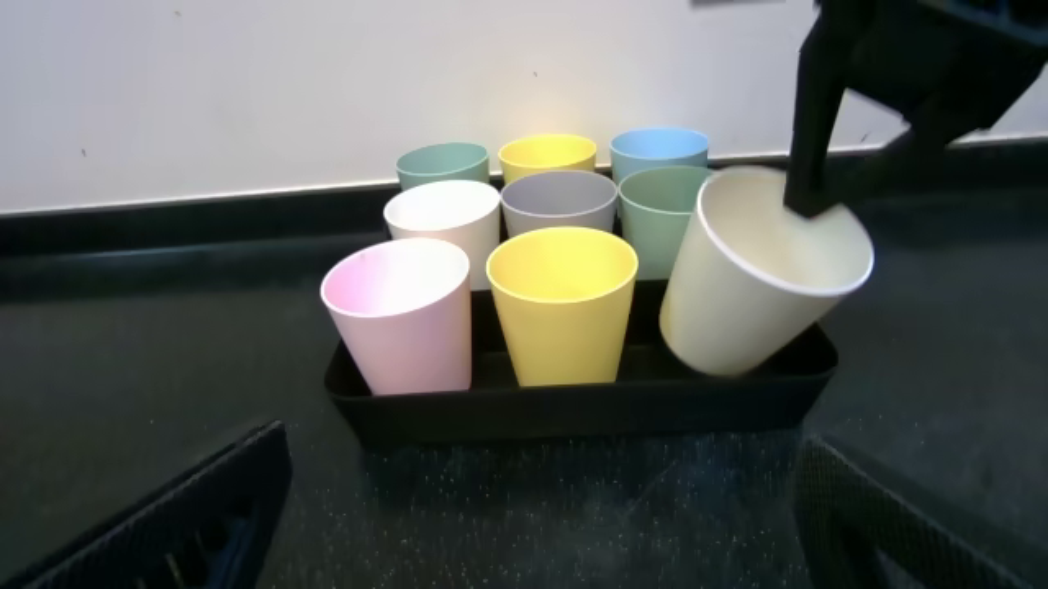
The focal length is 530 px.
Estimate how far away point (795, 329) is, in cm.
24.0
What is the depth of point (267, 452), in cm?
9.8
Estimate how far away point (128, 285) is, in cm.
47.2
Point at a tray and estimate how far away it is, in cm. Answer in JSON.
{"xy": [573, 403], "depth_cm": 26.7}
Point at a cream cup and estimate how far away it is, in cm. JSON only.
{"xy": [762, 278], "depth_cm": 21.9}
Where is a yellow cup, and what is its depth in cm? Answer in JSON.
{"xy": [562, 308], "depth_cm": 24.6}
